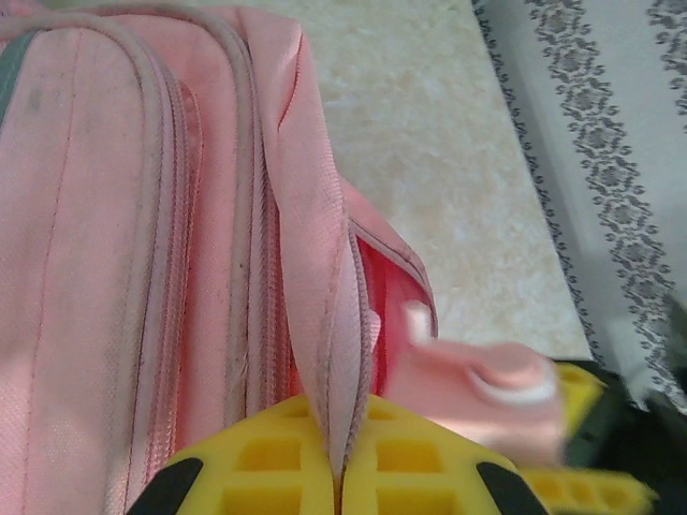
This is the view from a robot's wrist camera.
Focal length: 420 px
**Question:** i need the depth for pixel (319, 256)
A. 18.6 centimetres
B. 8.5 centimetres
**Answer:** B

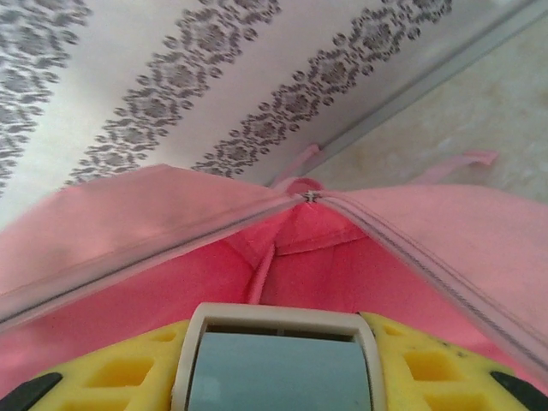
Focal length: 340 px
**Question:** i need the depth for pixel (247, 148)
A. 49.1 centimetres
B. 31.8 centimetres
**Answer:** A

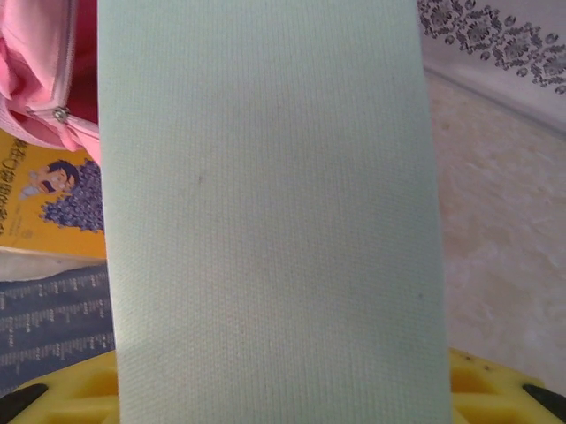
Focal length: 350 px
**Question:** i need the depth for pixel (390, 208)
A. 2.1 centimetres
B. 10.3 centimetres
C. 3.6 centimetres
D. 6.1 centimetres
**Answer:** D

